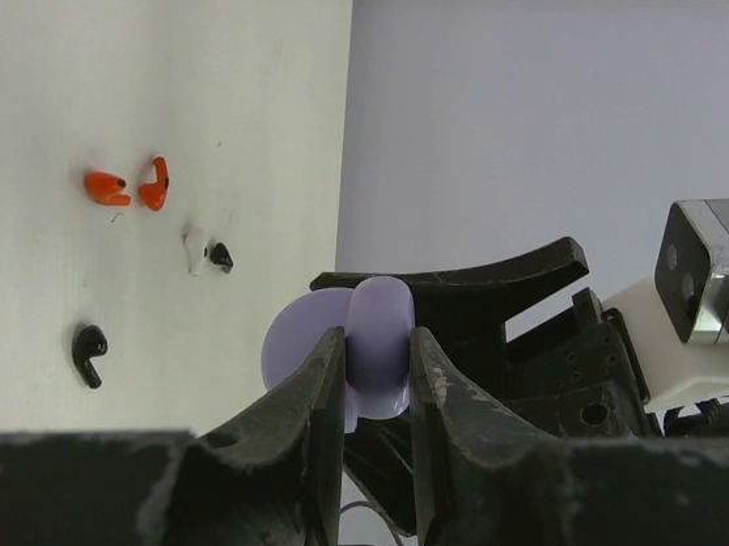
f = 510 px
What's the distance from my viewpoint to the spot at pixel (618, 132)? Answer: 738 millimeters.
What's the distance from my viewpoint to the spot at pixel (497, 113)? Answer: 766 millimeters.
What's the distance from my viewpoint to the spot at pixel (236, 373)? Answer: 441 millimeters.
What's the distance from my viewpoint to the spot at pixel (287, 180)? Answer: 525 millimeters.
